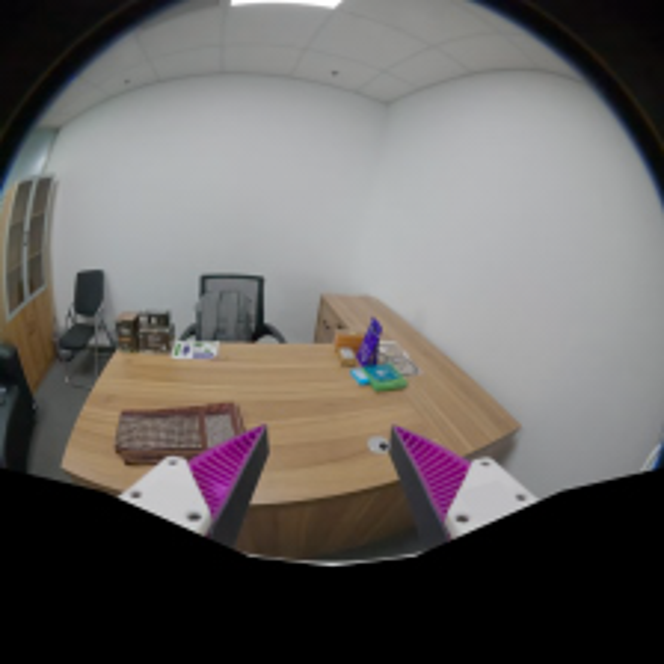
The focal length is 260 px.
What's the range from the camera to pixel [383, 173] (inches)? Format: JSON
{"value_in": 74.7}
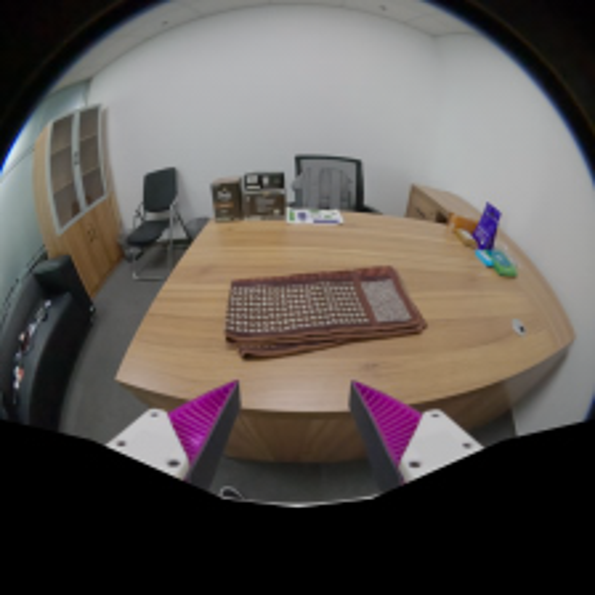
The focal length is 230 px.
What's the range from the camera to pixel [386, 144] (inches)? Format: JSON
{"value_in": 59.3}
